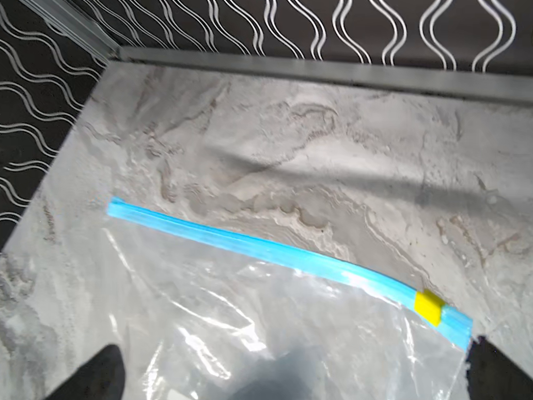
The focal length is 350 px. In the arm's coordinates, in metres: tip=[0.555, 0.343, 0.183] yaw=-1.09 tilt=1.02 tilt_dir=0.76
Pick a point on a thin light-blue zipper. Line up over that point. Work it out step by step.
Thin light-blue zipper: pixel (249, 241)
Going straight down, the gripper lands at: (398, 363)
Offset right in the image ≈ -0.113 m
Offset up in the image ≈ 0.090 m
Image right, in the arm's axes = (cos(yaw), sin(yaw)) = (cos(-1.09), sin(-1.09)) = (0.462, -0.887)
Image up, in the arm's axes = (-sin(yaw), cos(yaw)) = (0.887, 0.462)
Move = offset right * image right + offset up * image up = -0.113 * (0.462, -0.887) + 0.090 * (0.887, 0.462) = (0.028, 0.142) m
New position = tip + move = (0.555, 0.343) + (0.028, 0.142) = (0.583, 0.485) m
Distance to move = sqrt(0.028^2 + 0.142^2) = 0.145 m
Lined up already (within 0.02 m)? 0.145 >= 0.02, so no
